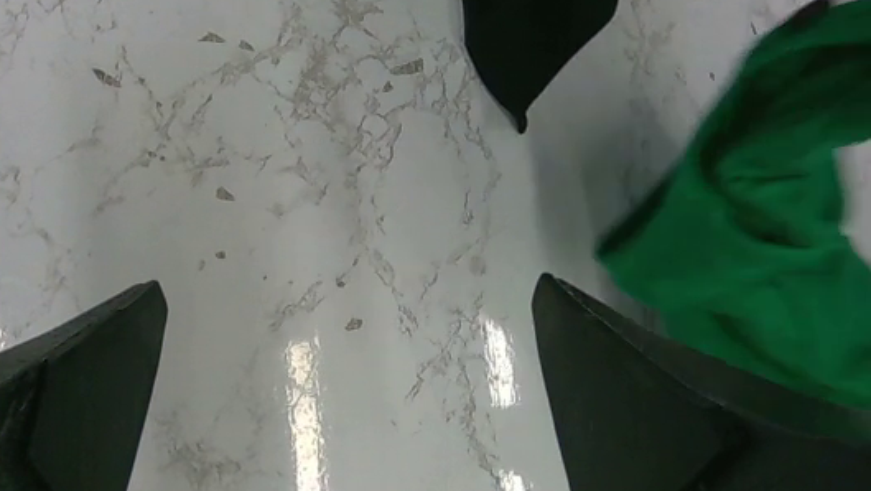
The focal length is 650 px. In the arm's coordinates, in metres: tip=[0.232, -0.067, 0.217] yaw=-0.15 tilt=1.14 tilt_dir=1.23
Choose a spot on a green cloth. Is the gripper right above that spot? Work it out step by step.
Green cloth: at (736, 249)
Where the gripper would land: (205, 334)
Gap right in the image ≈ 0.252 m
Gap up in the image ≈ 0.039 m
Image right, in the arm's axes = (cos(yaw), sin(yaw)) = (cos(-0.15), sin(-0.15)) = (0.989, -0.149)
Image up, in the arm's axes = (-sin(yaw), cos(yaw)) = (0.149, 0.989)
Move = gap right * image right + gap up * image up = 0.252 * (0.989, -0.149) + 0.039 * (0.149, 0.989) = (0.255, 0.001) m
New position = tip + move = (0.232, -0.067) + (0.255, 0.001) = (0.487, -0.066) m
Length of the move = sqrt(0.255^2 + 0.001^2) = 0.255 m
Lined up (within 0.02 m)? 0.255 >= 0.02, so no
